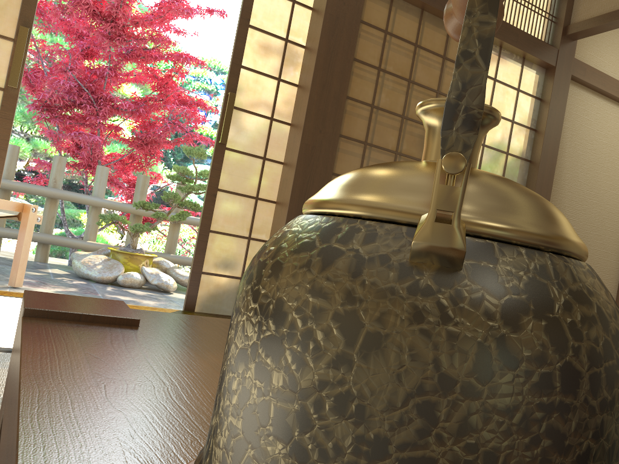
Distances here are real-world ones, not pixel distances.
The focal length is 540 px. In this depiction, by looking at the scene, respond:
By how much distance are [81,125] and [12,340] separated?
430 centimetres

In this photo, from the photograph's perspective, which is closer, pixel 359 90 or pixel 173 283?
pixel 359 90

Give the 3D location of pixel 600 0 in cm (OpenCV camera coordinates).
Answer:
(218, -173, 402)

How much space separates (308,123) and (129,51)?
3.42 meters

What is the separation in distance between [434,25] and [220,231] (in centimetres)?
207

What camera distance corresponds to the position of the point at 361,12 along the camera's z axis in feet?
10.9

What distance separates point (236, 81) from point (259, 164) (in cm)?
50

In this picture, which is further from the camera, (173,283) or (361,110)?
(173,283)

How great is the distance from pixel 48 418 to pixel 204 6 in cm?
994

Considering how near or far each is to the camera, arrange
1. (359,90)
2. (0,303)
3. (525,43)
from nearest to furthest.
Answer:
(0,303)
(359,90)
(525,43)

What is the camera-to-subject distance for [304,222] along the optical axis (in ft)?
0.71

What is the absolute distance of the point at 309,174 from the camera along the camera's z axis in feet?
10.6

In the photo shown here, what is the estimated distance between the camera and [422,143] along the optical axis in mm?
3726

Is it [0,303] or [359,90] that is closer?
[0,303]

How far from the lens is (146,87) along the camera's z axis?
893 centimetres

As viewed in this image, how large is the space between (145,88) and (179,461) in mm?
9362

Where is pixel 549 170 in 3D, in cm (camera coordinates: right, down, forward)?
(189, -48, 421)

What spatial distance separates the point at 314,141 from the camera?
323 cm

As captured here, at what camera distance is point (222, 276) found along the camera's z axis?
10.5ft

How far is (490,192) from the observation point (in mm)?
198

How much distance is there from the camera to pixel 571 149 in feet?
14.5

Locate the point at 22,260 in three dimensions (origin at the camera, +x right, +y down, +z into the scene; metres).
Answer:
(-1.82, 0.18, 3.40)

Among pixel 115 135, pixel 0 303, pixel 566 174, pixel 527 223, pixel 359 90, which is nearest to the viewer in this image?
pixel 527 223
